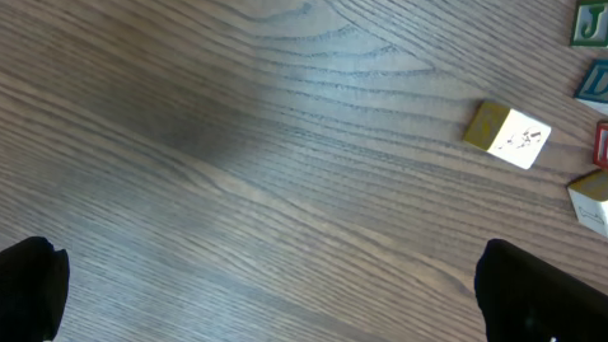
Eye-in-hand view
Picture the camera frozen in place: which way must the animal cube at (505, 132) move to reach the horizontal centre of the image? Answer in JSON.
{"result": "left"}
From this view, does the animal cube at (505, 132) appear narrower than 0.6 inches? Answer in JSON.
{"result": false}
